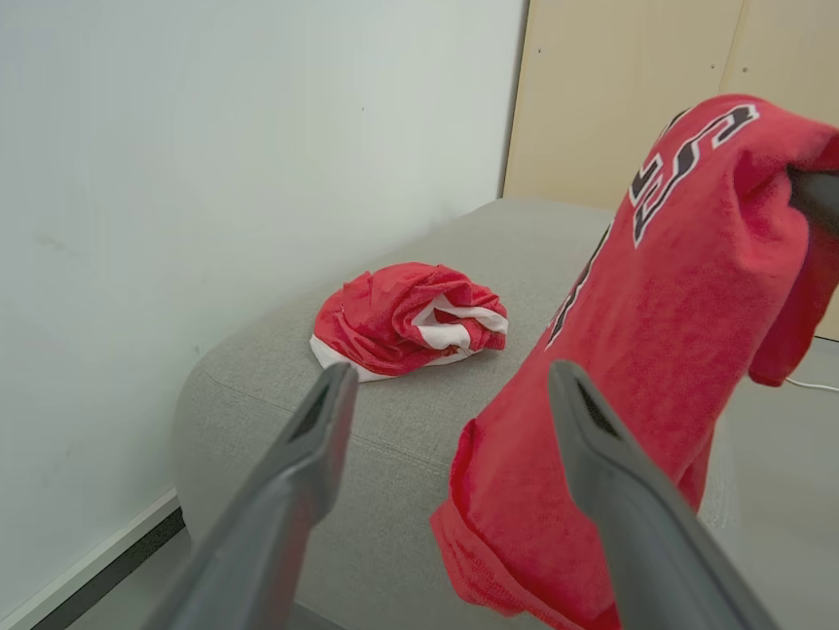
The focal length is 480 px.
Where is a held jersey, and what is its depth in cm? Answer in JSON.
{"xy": [673, 298], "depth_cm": 18.2}
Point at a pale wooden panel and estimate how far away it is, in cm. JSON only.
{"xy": [643, 55], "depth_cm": 133.8}
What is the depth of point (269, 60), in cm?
62.8
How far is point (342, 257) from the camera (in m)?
0.908
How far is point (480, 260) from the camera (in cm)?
71.7
